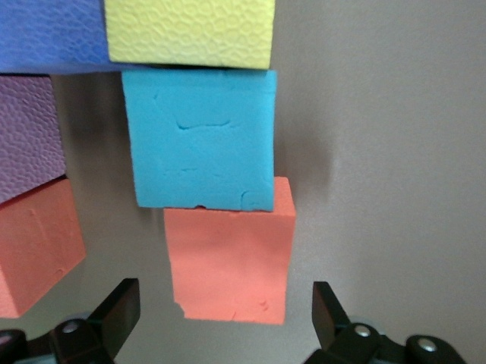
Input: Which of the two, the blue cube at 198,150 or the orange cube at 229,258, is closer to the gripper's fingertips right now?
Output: The orange cube
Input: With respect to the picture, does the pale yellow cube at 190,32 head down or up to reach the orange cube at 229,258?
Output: Down
